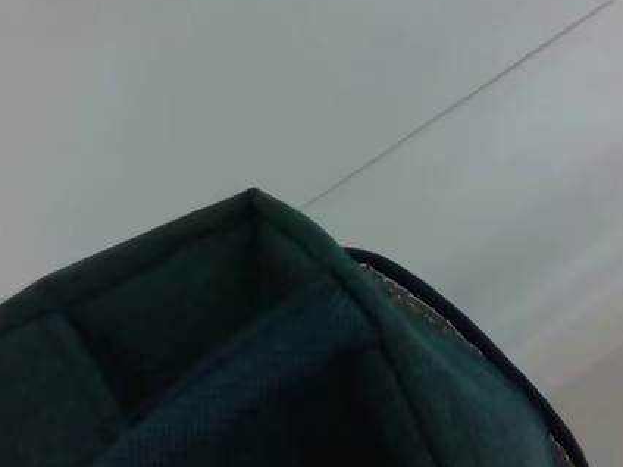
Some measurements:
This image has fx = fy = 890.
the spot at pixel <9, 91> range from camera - 45.1 cm
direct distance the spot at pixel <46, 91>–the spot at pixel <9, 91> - 2.0 cm
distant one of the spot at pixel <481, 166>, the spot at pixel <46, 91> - the spot at pixel <481, 166>
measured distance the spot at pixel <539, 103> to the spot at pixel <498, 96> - 6.2 cm
